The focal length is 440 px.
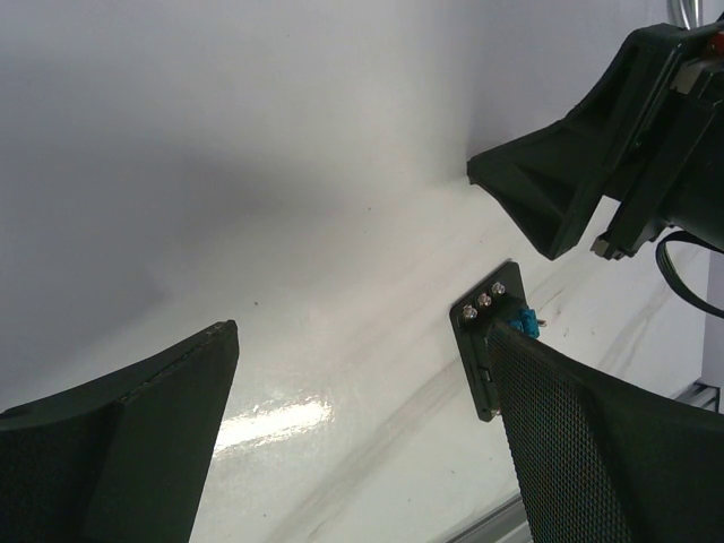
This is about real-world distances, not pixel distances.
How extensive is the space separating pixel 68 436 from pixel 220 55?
0.477 feet

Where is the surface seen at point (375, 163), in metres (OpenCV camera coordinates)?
(0.006, -0.054, 0.218)

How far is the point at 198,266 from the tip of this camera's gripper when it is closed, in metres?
0.062

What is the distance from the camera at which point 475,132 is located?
266 mm

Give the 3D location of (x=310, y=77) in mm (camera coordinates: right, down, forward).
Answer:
(-22, -86, 193)

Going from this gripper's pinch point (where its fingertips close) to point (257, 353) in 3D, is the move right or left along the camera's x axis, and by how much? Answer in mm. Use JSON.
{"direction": "left", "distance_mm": 38}

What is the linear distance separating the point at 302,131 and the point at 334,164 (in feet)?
0.068

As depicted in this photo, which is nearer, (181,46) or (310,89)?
(181,46)

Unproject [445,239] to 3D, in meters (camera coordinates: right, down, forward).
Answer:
(0.048, -0.020, 0.255)

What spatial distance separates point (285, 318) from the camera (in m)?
0.194

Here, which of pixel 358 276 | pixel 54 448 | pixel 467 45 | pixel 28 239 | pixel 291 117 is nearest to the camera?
pixel 54 448

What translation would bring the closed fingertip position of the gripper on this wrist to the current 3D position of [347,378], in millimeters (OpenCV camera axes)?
(-1, 34, 68)

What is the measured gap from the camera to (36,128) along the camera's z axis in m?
0.135

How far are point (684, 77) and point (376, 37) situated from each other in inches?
5.13

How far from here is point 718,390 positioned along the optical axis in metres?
0.650

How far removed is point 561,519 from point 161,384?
92 mm

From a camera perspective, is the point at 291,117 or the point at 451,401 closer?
the point at 291,117

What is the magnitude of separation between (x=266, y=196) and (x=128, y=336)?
0.245 feet

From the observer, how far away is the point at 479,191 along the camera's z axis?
0.890ft

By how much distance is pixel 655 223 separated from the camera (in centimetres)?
19.3

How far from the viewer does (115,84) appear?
0.147 meters

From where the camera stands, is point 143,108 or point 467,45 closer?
point 143,108

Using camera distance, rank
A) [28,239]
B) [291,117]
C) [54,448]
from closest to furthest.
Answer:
1. [54,448]
2. [28,239]
3. [291,117]

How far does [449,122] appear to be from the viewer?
0.823 ft

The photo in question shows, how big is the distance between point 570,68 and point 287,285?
28.3 centimetres

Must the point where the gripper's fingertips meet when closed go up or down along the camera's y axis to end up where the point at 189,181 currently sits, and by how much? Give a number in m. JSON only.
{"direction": "up", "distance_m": 0.052}

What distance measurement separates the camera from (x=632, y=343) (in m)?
0.443
